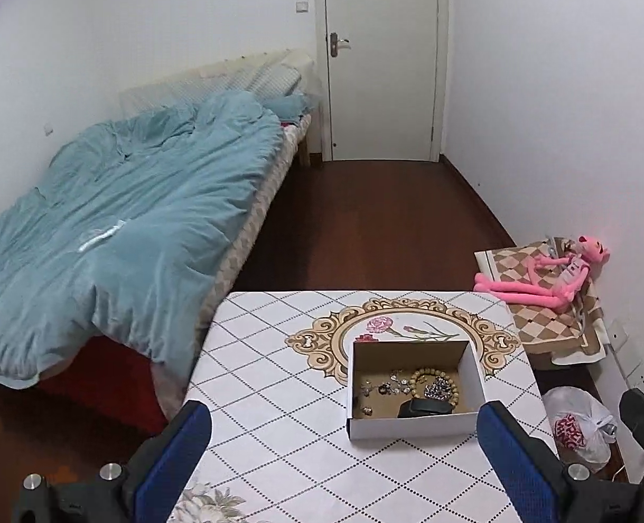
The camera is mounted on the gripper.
Prompt: In this image, which is closer: pixel (380, 156) or pixel (397, 361)?
Response: Pixel (397, 361).

Prompt: In this image, which is closer: pixel (412, 193) or pixel (86, 319)?
Response: Pixel (86, 319).

Prompt: In this image, which is closer: pixel (211, 49) or pixel (386, 488)?
Response: Pixel (386, 488).

Prompt: Depth reading at pixel (441, 355)? No need to be exact.
Response: 44 centimeters.

Prompt: Taking depth into account, what's the distance between pixel (441, 355) and pixel (380, 156)? No need to be exact.
Response: 230 centimeters.

